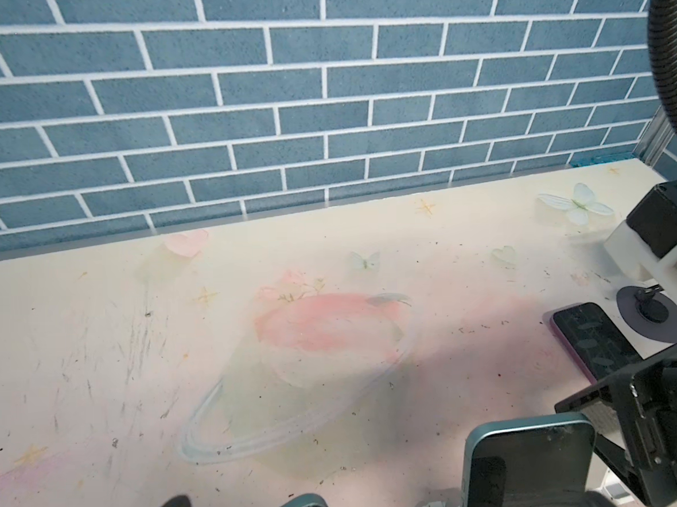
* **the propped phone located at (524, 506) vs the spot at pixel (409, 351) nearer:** propped phone located at (524, 506)
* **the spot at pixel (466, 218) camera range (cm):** 57.1
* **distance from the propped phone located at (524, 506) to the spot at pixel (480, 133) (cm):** 53.1
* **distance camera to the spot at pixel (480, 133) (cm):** 60.8
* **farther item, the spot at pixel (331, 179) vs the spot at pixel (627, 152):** spot at pixel (627, 152)
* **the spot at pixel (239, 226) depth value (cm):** 55.7
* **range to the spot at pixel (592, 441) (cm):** 18.2
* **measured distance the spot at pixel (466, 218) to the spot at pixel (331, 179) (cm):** 21.1
